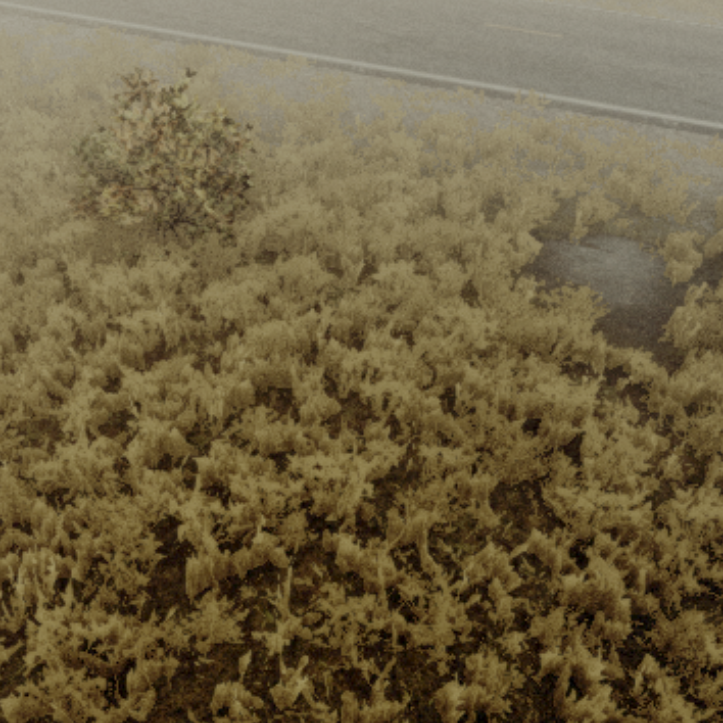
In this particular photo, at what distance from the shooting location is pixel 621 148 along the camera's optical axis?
11.2 meters

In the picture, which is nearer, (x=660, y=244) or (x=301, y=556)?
(x=301, y=556)

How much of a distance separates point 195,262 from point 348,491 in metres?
3.98

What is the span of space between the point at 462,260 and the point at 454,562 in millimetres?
4366

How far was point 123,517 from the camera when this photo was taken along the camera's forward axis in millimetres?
4812

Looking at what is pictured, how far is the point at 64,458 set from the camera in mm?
5068

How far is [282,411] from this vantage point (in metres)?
6.34

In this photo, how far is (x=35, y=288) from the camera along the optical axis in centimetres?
637

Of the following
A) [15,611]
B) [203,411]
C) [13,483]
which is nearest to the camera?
[15,611]

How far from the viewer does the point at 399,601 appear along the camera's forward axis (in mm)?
5034

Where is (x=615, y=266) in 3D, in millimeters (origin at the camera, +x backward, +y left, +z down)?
(-9042, -3341, -1301)

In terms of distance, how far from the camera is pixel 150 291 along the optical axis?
6987 mm

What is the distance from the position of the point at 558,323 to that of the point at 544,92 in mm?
7299

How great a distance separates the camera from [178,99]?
6.66m

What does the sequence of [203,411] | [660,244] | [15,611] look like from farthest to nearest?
1. [660,244]
2. [203,411]
3. [15,611]

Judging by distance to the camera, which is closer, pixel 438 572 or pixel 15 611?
pixel 15 611

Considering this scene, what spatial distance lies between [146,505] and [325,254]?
3948mm

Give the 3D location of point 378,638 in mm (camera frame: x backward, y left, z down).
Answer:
(-4915, -96, 1987)

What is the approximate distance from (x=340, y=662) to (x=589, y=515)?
7.39 feet

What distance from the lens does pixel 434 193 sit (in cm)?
929

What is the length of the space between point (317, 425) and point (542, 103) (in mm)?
9148

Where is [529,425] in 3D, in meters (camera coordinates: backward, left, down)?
(-6.66, -1.61, 0.61)

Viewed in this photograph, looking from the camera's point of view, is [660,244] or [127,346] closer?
[127,346]
